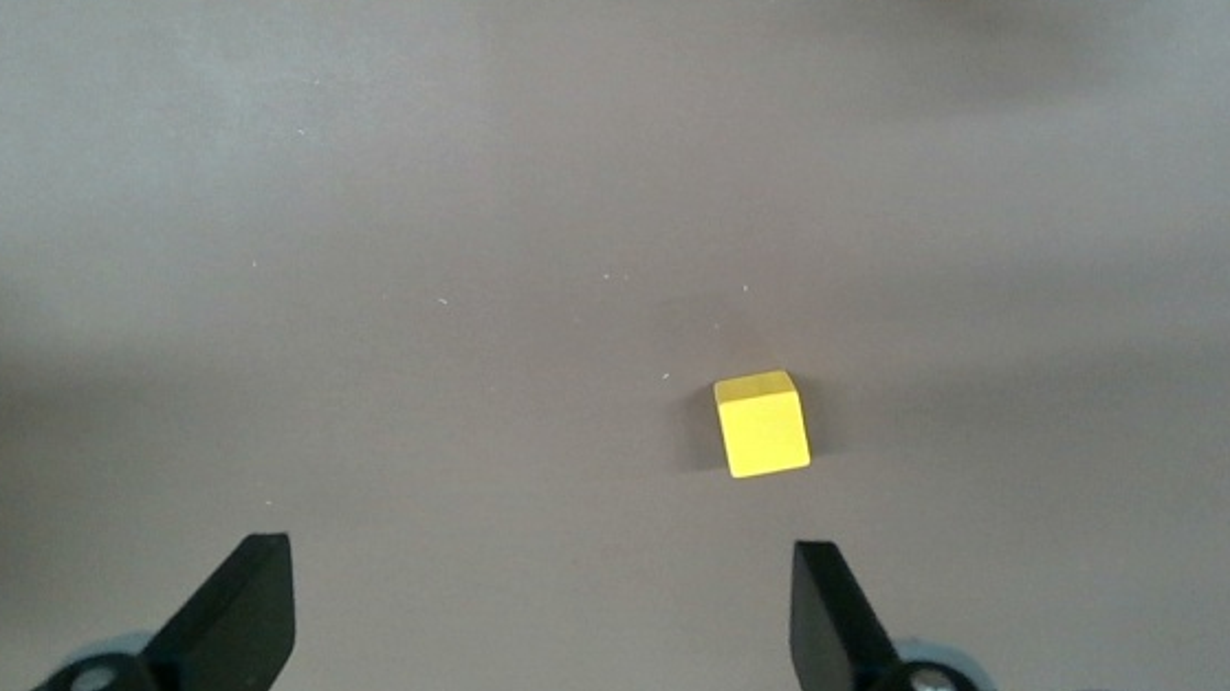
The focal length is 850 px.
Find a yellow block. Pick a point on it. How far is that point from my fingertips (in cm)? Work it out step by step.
Where the fingertips would meet: at (550, 562), depth: about 16.4 cm
Yellow block: at (762, 425), depth: about 52.0 cm
Ahead = object depth - fingertip depth = 52.0 - 16.4 = 35.6 cm
Right of the fingertips: about 10.6 cm
Down from the fingertips: about 4.6 cm
Distance = sqrt(ahead^2 + right^2 + down^2) = sqrt(35.6^2 + 10.6^2 + 4.6^2) = 37.4 cm
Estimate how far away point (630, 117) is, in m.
0.55
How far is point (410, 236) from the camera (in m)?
0.57
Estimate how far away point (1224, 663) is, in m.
0.58
